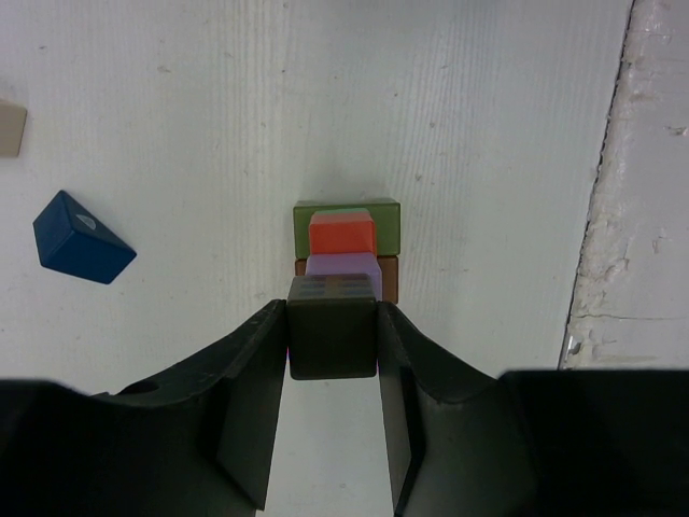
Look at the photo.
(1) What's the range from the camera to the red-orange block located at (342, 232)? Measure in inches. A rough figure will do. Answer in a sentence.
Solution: In this image, the depth of the red-orange block located at (342, 232) is roughly 8 inches.
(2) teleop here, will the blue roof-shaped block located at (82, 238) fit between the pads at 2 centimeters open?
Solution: No
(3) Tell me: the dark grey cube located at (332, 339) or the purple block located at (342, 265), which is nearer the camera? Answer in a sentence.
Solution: From the camera's viewpoint, the closer of the dark grey cube located at (332, 339) and the purple block located at (342, 265) is the dark grey cube.
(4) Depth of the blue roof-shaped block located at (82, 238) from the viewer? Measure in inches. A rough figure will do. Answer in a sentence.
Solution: The blue roof-shaped block located at (82, 238) sits 9 inches from the camera.
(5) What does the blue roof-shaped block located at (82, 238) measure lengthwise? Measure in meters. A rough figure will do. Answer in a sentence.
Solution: Based on the photo, the length of the blue roof-shaped block located at (82, 238) is estimated at 0.06 meters.
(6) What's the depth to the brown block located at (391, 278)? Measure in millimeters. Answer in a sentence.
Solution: In this image, the depth of the brown block located at (391, 278) is roughly 242 millimeters.
